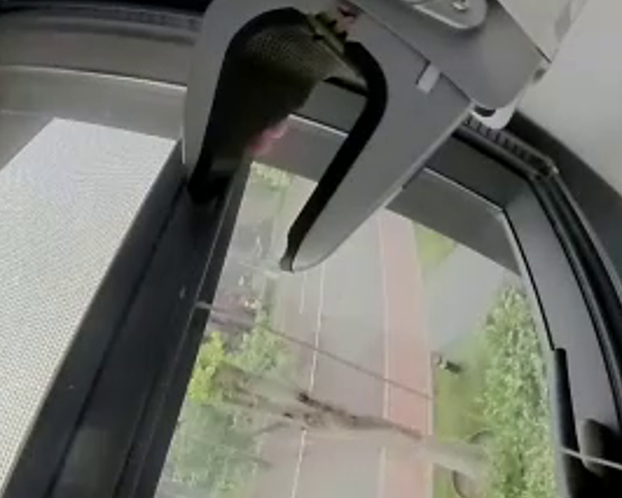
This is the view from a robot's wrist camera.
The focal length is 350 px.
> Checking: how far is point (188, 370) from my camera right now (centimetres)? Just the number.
10.3
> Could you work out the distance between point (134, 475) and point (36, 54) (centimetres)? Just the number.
51.1
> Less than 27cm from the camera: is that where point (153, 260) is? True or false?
True.
